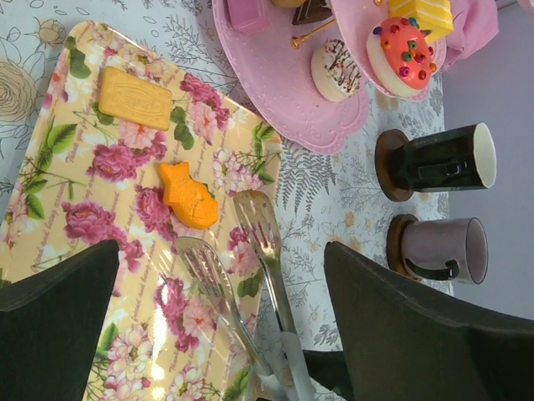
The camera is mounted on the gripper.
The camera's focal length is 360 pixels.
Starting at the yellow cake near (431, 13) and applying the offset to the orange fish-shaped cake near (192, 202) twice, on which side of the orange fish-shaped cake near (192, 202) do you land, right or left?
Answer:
Left
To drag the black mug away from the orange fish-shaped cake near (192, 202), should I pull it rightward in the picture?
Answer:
Yes
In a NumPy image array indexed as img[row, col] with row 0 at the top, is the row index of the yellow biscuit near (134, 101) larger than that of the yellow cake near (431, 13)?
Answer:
Yes
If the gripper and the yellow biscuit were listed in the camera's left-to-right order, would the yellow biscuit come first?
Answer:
Yes
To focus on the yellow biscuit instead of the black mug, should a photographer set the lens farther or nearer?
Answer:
Nearer
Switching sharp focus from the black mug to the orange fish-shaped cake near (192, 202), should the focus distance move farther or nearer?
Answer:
Nearer
